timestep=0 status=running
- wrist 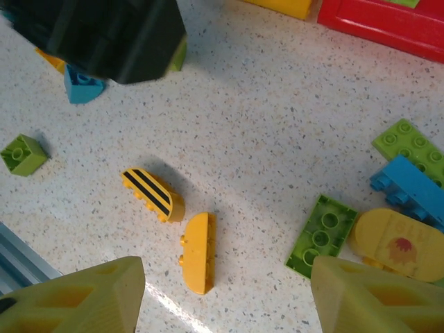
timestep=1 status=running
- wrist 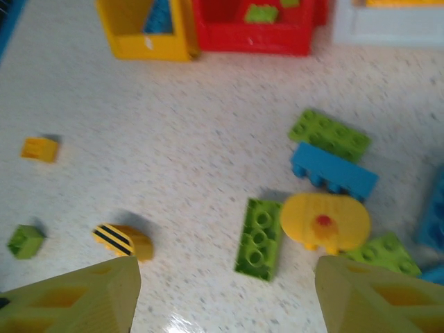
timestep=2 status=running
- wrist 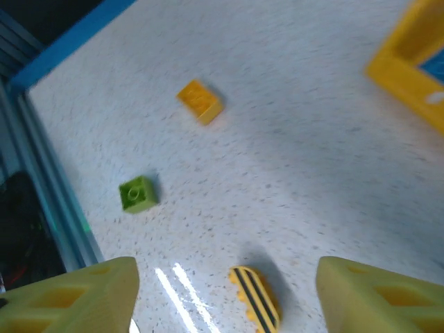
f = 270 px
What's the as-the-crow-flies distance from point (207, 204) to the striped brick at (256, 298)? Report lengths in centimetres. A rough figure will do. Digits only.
11

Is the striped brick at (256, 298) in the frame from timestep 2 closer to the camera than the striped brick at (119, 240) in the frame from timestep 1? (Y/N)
Y.

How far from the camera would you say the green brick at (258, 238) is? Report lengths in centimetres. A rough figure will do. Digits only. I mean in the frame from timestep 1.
23

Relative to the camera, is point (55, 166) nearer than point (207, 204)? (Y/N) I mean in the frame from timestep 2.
N.

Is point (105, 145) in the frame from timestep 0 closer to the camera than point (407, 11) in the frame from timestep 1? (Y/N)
N.

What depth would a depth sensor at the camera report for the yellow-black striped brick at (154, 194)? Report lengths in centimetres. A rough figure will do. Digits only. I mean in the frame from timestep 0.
23

